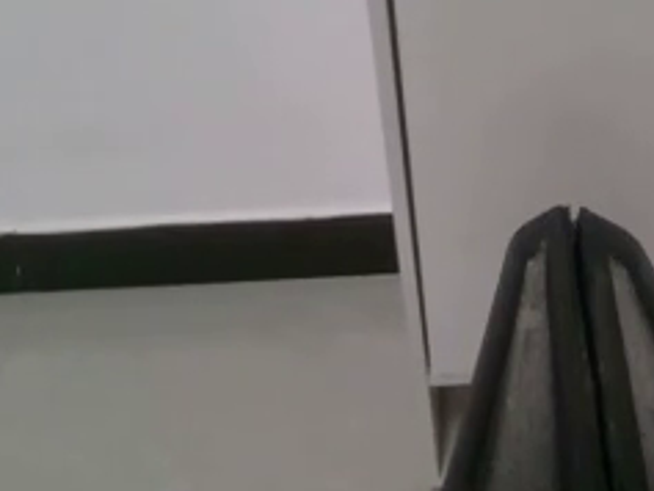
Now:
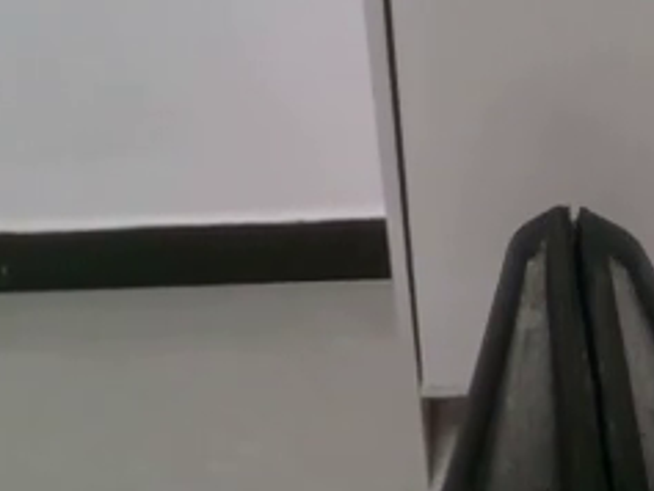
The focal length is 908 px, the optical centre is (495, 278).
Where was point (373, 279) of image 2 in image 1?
[381, 274]
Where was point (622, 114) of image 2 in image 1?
[621, 103]
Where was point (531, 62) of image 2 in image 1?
[530, 52]
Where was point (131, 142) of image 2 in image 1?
[139, 142]
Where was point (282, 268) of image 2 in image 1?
[290, 265]
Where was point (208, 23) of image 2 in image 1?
[213, 23]
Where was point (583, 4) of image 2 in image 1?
out of view
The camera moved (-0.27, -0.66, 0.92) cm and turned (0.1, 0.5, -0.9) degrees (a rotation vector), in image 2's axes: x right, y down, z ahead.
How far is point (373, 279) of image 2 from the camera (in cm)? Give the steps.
Same point in image 1: (381, 274)
Lens distortion: small
Without the rotation = (381, 274) rotated by (-0.1, -0.5, 0.9) degrees = (373, 274)
Shift in y = 274 − 279 = -5 px, too small to triangulate
Depth by eye ≈ 98.1 cm
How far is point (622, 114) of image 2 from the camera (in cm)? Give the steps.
Same point in image 1: (621, 103)
Lens distortion: small
Without the rotation = (621, 103) rotated by (-0.1, -0.5, 0.9) degrees = (616, 107)
Shift in y = 107 − 114 = -7 px, too small to triangulate
Depth by eye ≈ 52.6 cm
